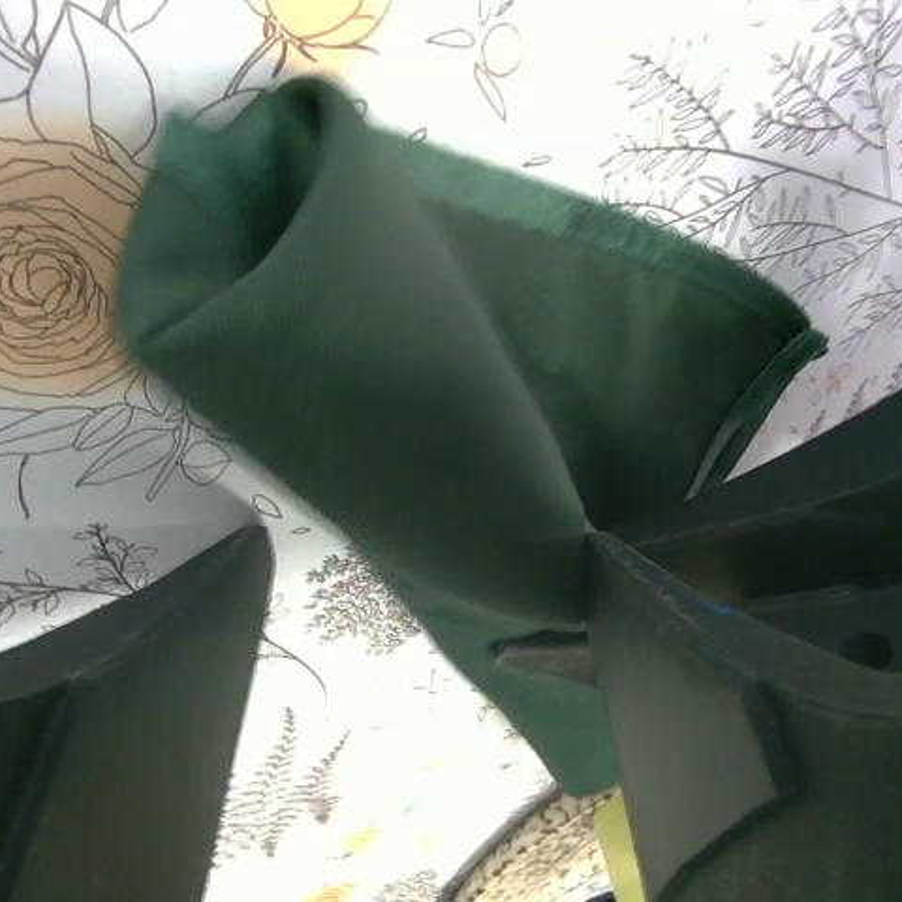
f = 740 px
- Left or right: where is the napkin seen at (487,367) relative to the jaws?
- Right
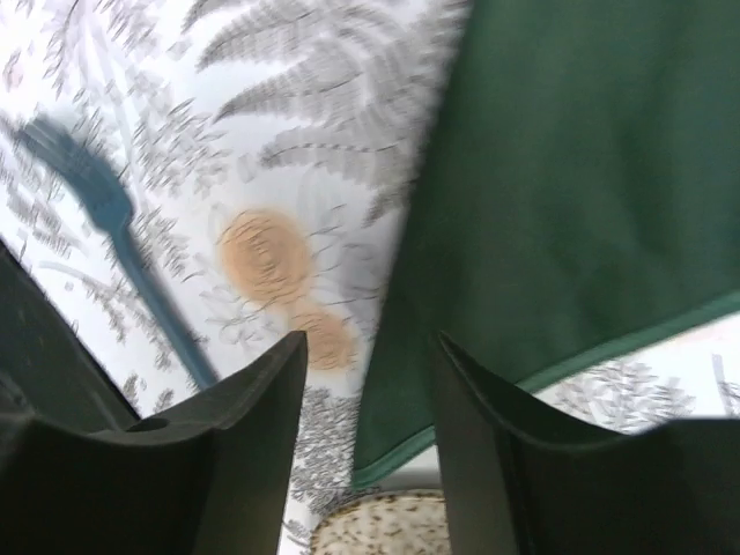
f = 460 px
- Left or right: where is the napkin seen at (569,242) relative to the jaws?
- Right
